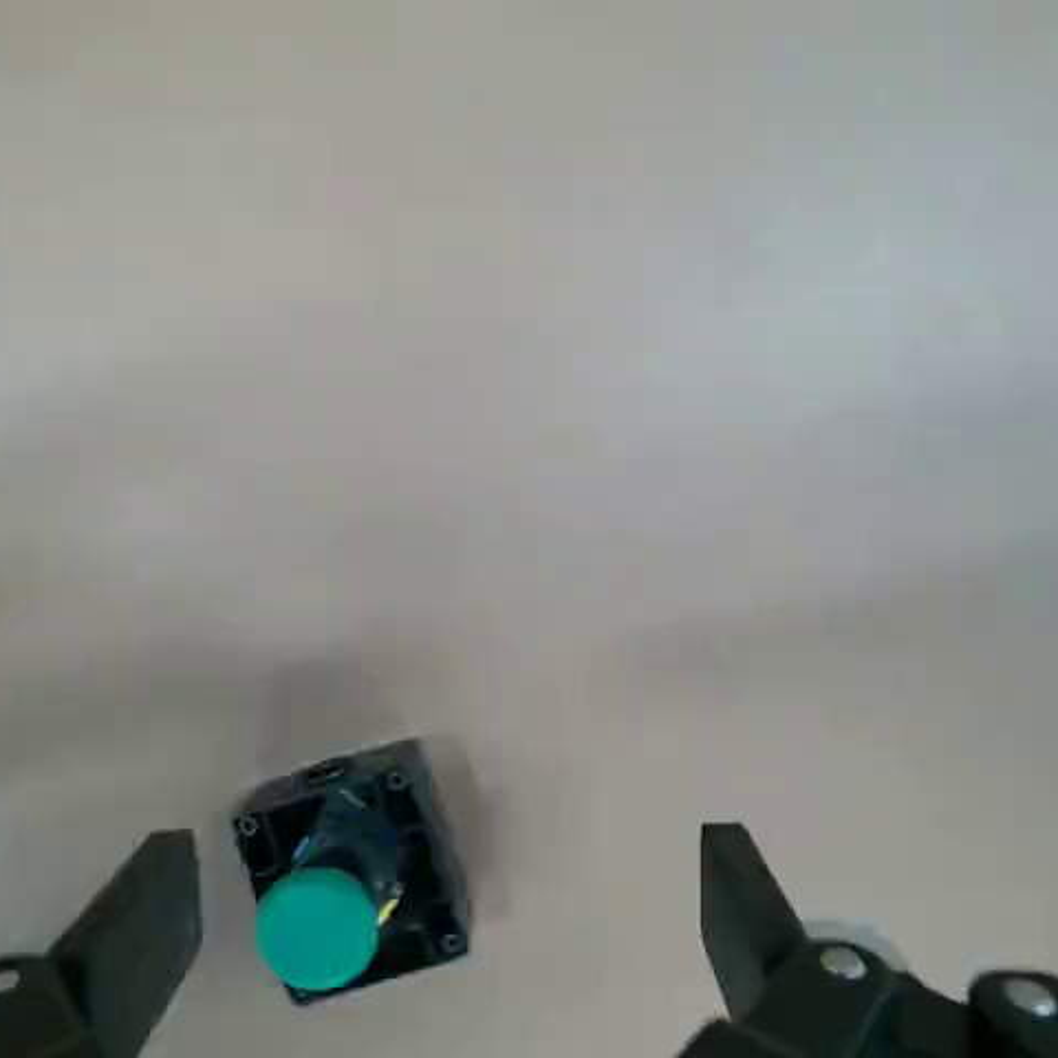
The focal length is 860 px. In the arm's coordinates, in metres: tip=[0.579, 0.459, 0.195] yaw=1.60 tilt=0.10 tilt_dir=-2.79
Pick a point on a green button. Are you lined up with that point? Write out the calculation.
Green button: at (318, 920)
Where the gripper would land: (501, 660)
Error right in the picture ~ -0.055 m
Error up in the picture ~ -0.068 m
Picture right, in the arm's axes = (cos(yaw), sin(yaw)) = (cos(1.60), sin(1.60)) = (-0.029, 1.000)
Picture up, in the arm's axes = (-sin(yaw), cos(yaw)) = (-1.000, -0.029)
Move = error right * picture right + error up * picture up = -0.055 * (-0.029, 1.000) + (-0.068) * (-1.000, -0.029) = (0.070, -0.053) m
Goal = tip + move = (0.579, 0.459) + (0.070, -0.053) = (0.649, 0.406) m
Distance to move = sqrt(0.070**2 + (-0.053)**2) = 0.088 m
Lined up (within 0.02 m)? 0.088 >= 0.02, so no
